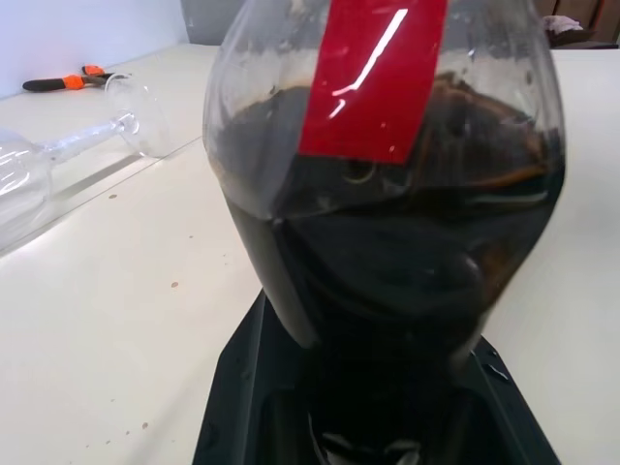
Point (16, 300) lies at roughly 19.3 cm from the camera.
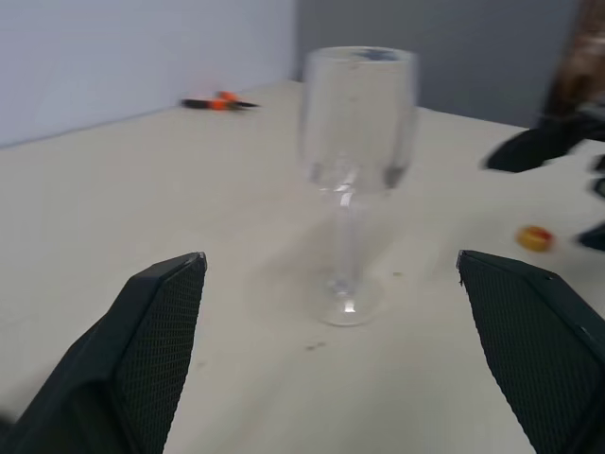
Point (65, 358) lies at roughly 6.0 cm from the camera.
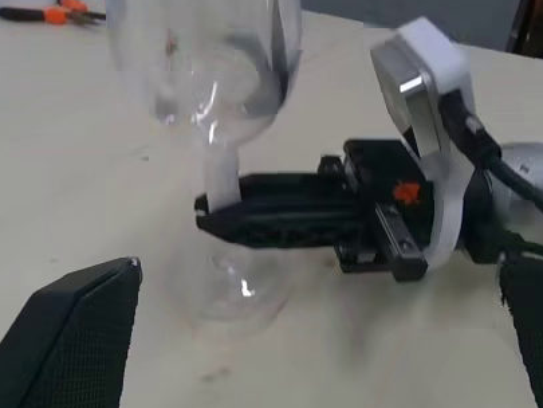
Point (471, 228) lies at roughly 24.2 cm from the camera.
